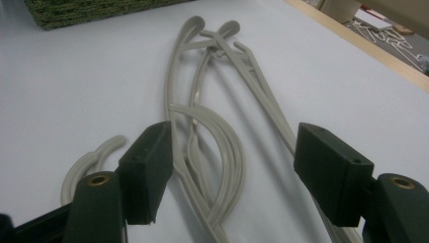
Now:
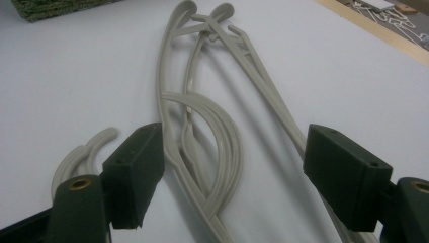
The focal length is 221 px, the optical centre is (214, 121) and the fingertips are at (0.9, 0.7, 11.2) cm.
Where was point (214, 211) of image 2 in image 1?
[217, 221]
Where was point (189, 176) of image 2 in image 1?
[194, 186]
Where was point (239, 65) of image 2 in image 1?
[243, 80]
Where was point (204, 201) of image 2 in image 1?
[208, 211]
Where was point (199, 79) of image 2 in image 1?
[205, 92]
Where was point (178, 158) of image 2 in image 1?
[184, 168]
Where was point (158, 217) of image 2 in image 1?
[163, 226]
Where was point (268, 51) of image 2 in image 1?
[271, 67]
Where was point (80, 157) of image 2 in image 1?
[89, 163]
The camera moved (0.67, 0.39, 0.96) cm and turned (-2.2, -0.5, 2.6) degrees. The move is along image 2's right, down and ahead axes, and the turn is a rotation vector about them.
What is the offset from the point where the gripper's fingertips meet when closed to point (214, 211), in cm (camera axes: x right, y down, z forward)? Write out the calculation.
In image 1: (217, 221)
Lens distortion: small
Without the rotation = (217, 221) rotated by (2.2, 0.5, -2.6) degrees = (223, 211)
Parallax in x = 223 - 214 = 9 px, too small to triangulate
Depth ~ 16.2 cm
Right of the camera = (x - centre x) * depth / focal length = (214 - 214) * 16.2 / 221 = 0.0 cm
Down from the camera = (y - centre y) * depth / focal length = (211 - 121) * 16.2 / 221 = 6.6 cm
Offset = (right, down, depth) - fingertips = (0.0, 6.6, 16.2) - (0.9, 0.7, 11.2) = (-0.9, 5.9, 5.0) cm
Is that point where the fingertips would close? no
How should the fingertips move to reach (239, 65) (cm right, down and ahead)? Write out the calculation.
In image 1: (243, 80)
Lens distortion: small
Without the rotation = (243, 80) rotated by (2.2, 0.5, -2.6) degrees = (243, 70)
Parallax in y = 70 - 65 = 5 px, too small to triangulate
Depth ~ 27.0 cm
Right of the camera = (x - centre x) * depth / focal length = (239 - 214) * 27.0 / 221 = 3.1 cm
Down from the camera = (y - centre y) * depth / focal length = (65 - 121) * 27.0 / 221 = -6.8 cm
Offset = (right, down, depth) - fingertips = (3.1, -6.8, 27.0) - (0.9, 0.7, 11.2) = (2.2, -7.5, 15.8) cm
Is that point where the fingertips would close? no
